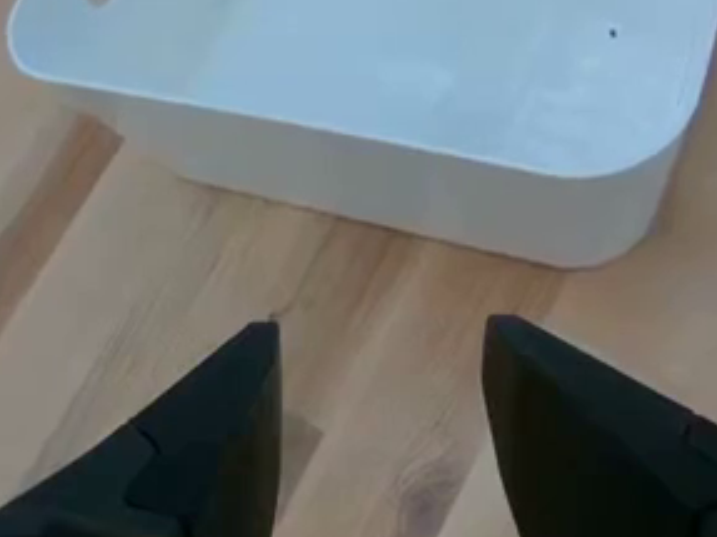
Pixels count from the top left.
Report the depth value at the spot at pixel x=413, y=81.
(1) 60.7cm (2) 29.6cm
(2) 29.6cm
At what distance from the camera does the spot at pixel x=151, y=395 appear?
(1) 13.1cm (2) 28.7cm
(2) 28.7cm
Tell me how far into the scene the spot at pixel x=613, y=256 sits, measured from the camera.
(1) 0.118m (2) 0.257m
(2) 0.257m
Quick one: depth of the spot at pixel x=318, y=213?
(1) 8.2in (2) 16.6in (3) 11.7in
(3) 11.7in
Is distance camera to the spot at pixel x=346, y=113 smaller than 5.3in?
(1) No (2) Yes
(1) No
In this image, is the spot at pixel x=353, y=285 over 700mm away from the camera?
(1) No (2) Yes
(1) No
